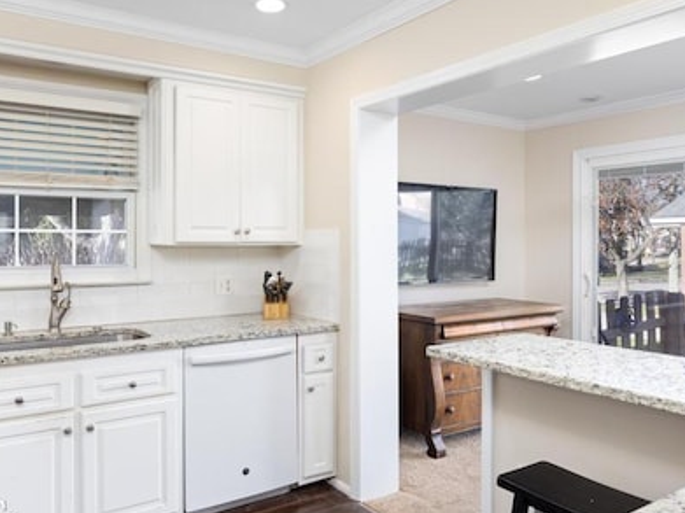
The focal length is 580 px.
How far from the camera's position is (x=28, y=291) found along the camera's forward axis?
298cm

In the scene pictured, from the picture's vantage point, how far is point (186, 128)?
10.4 ft

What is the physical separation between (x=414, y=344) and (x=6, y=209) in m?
2.70

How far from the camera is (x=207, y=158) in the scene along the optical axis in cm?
323

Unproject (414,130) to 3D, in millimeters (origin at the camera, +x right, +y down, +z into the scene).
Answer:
(569, -1016, 4654)

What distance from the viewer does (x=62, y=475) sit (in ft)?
8.13

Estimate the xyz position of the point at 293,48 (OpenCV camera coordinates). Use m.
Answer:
(-0.30, -1.27, 3.47)

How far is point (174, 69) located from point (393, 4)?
4.03ft

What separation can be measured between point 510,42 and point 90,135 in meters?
2.27

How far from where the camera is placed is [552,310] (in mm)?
4554

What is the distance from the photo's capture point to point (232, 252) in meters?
3.64

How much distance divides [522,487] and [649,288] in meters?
3.47

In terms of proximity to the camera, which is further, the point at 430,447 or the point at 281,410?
the point at 430,447

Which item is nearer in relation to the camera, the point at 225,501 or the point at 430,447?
the point at 225,501

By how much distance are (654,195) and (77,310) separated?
13.9 ft

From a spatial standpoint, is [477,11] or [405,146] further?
[405,146]

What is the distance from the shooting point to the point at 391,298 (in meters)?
3.31

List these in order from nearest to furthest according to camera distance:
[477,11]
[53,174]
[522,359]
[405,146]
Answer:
[522,359] → [477,11] → [53,174] → [405,146]

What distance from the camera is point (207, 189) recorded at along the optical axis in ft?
10.6

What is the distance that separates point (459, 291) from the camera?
196 inches

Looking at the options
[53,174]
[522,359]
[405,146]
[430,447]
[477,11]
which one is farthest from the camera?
[405,146]

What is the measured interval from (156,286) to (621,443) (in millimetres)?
2507

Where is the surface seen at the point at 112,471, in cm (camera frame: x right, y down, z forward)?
(-106, 99, 261)
